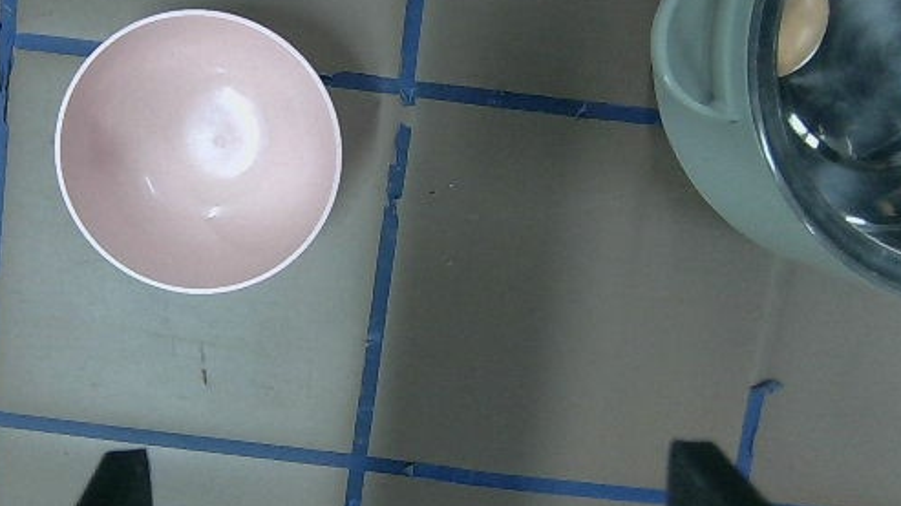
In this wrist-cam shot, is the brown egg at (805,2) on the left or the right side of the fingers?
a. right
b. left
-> a
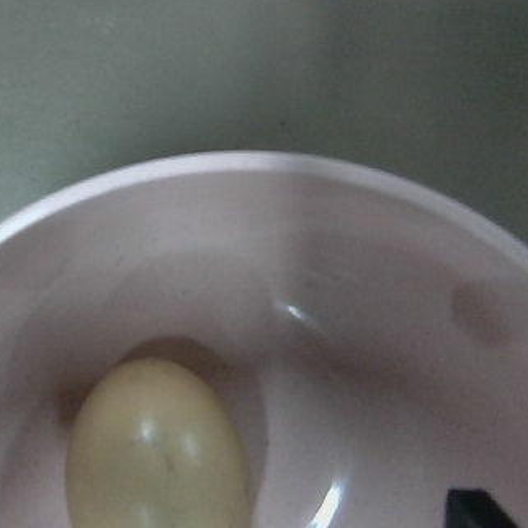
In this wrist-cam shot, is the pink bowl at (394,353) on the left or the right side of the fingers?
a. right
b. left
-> a
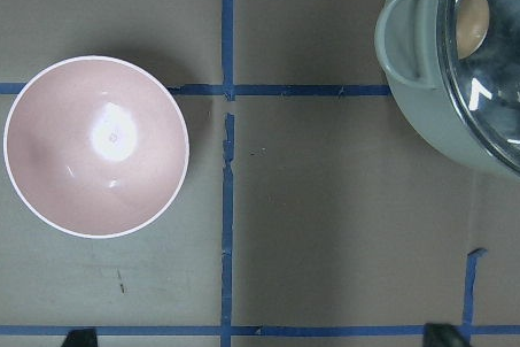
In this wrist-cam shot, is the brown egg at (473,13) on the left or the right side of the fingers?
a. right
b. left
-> a
